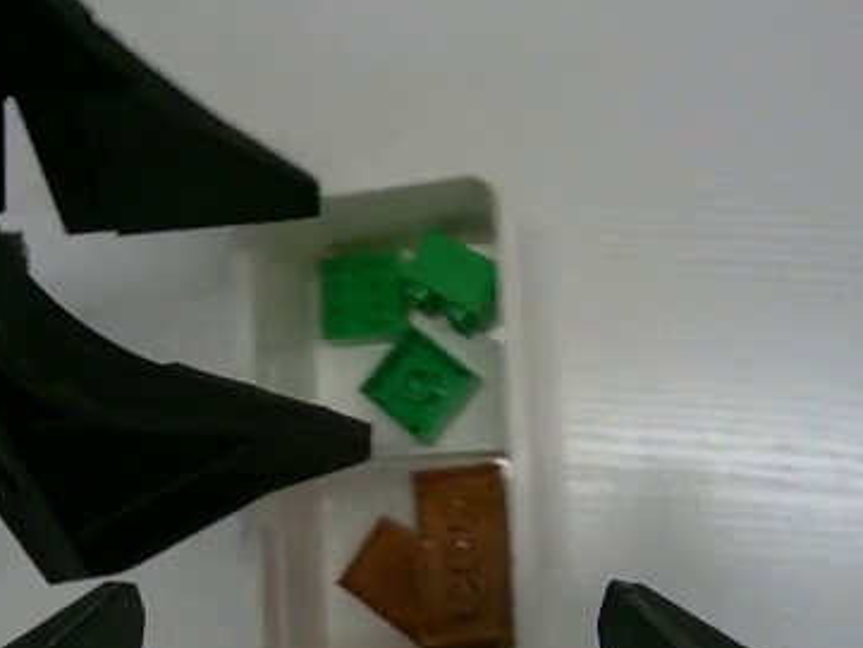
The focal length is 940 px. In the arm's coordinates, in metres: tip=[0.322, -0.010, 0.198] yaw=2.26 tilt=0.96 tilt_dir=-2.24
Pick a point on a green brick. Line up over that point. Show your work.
Green brick: at (362, 285)
Where the gripper would land: (516, 568)
Offset right in the picture ≈ -0.060 m
Offset up in the picture ≈ 0.104 m
Picture right, in the arm's axes = (cos(yaw), sin(yaw)) = (cos(2.26), sin(2.26)) = (-0.636, 0.772)
Picture up, in the arm's axes = (-sin(yaw), cos(yaw)) = (-0.772, -0.636)
Move = offset right × picture right + offset up × picture up = -0.060 × (-0.636, 0.772) + 0.104 × (-0.772, -0.636) = (-0.042, -0.112) m
New position = tip + move = (0.322, -0.010) + (-0.042, -0.112) = (0.280, -0.122) m
Distance to move = √((-0.042)² + (-0.112)²) = 0.120 m
Lined up before moving (within 0.02 m)? 0.120 ≥ 0.02, so no
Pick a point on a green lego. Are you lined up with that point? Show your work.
Green lego: at (421, 383)
Where the gripper would land: (516, 568)
Offset right in the picture ≈ -0.038 m
Offset up in the picture ≈ 0.067 m
Picture right, in the arm's axes = (cos(yaw), sin(yaw)) = (cos(2.26), sin(2.26)) = (-0.636, 0.772)
Picture up, in the arm's axes = (-sin(yaw), cos(yaw)) = (-0.772, -0.636)
Move = offset right × picture right + offset up × picture up = -0.038 × (-0.636, 0.772) + 0.067 × (-0.772, -0.636) = (-0.028, -0.072) m
New position = tip + move = (0.322, -0.010) + (-0.028, -0.072) = (0.294, -0.082) m
Distance to move = √((-0.028)² + (-0.072)²) = 0.077 m
Lined up (within 0.02 m)? 0.077 ≥ 0.02, so no
